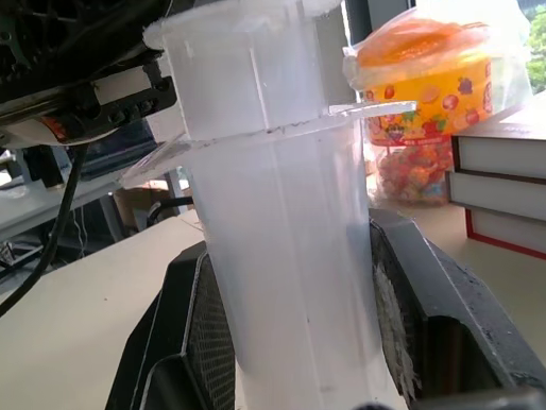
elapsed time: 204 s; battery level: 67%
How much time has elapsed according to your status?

204 s

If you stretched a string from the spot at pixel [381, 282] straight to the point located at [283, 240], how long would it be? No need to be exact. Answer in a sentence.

Between the spot at pixel [381, 282] and the point located at [283, 240], the distance is 2 centimetres.

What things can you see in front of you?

I can see a translucent white plastic object between black gripper jaws, a colourful container in a clear plastic bag, a stack of books, a dark cable and a pale tabletop.

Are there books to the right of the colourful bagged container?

Yes, there is a stack of books to its right.

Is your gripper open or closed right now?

Closed around an object

